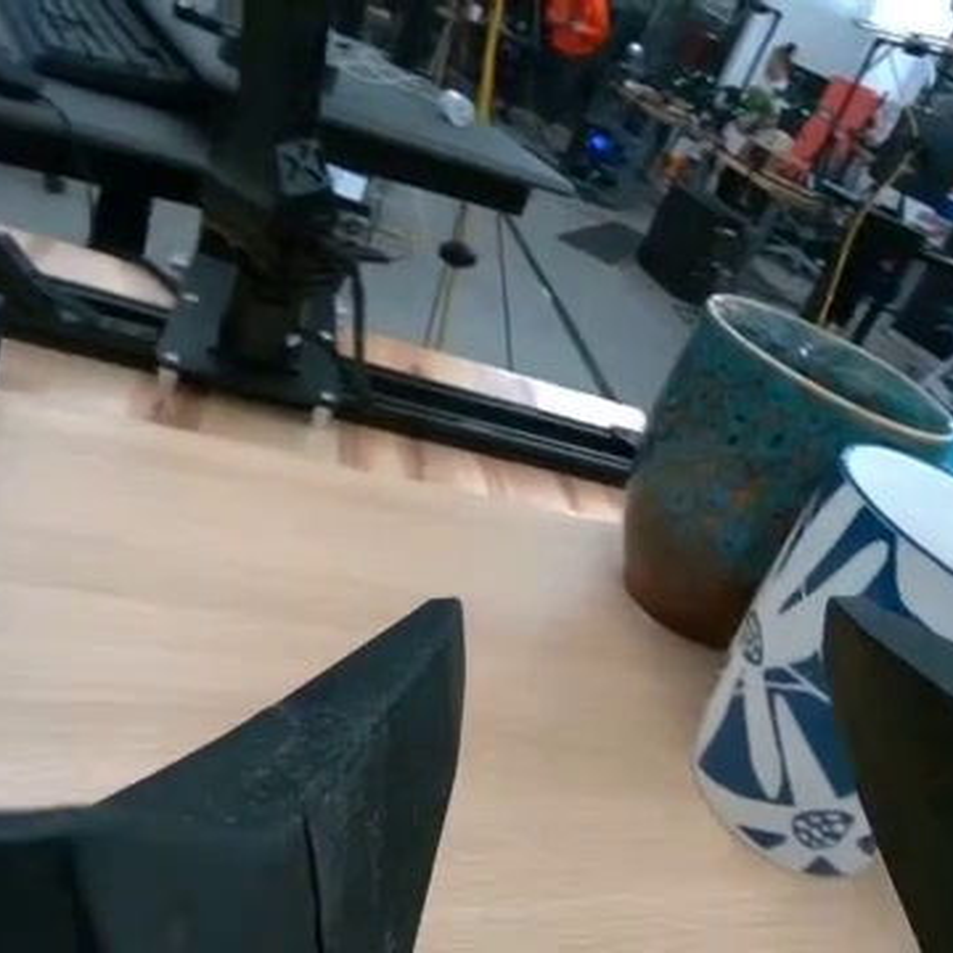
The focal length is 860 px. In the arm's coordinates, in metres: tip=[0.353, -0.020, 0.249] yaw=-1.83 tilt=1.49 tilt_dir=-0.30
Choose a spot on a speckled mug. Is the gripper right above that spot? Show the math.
Speckled mug: pixel (782, 395)
Going straight down, the gripper lands: below the picture
Offset right in the picture ≈ 0.062 m
Offset up in the picture ≈ 0.164 m
Picture right, in the arm's axes = (cos(yaw), sin(yaw)) = (cos(-1.83), sin(-1.83)) = (-0.256, -0.967)
Picture up, in the arm's axes = (-sin(yaw), cos(yaw)) = (0.967, -0.256)
Move = offset right · picture right + offset up · picture up = 0.062 · (-0.256, -0.967) + 0.164 · (0.967, -0.256) = (0.143, -0.102) m
New position = tip + move = (0.353, -0.020) + (0.143, -0.102) = (0.496, -0.122) m
Distance to move = √(0.143² + (-0.102)²) = 0.176 m
Lined up (within 0.02 m)? 0.176 ≥ 0.02, so no
